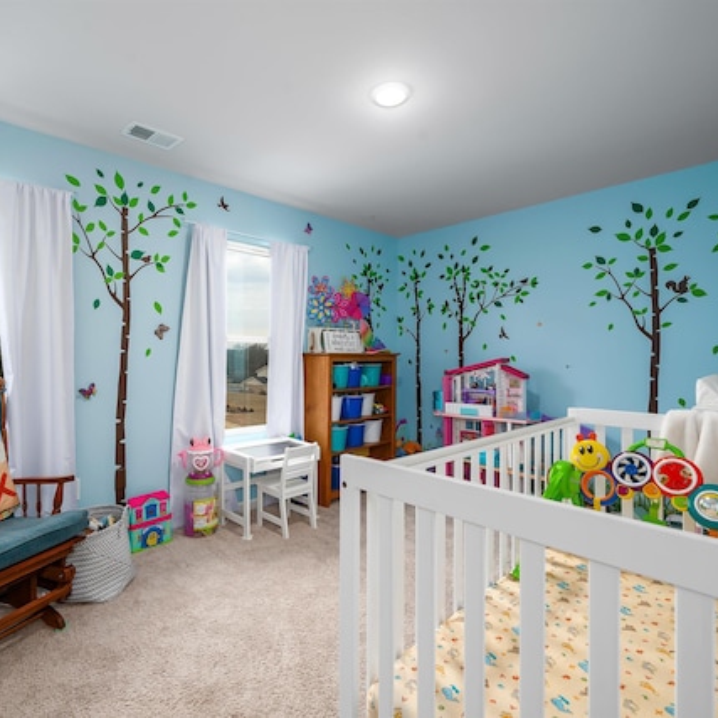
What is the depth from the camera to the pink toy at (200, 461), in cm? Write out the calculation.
Edge pixels: (177, 455), (223, 455)
True size parallel to the image plane: about 30.1 cm
Size in the image = 223 - 177 = 46 px
Focal length: about 440 px
Depth = focal length * true size / size in the image = 440 * 30.1 / 46 = 287.9 cm
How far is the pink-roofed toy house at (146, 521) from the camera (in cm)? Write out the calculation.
Edge pixels: (149, 492), (149, 548)
True size parallel to the image plane: about 34.1 cm
Size in the image = 548 - 492 = 56 px
Depth = focal length * true size / size in the image = 440 * 34.1 / 56 = 267.9 cm
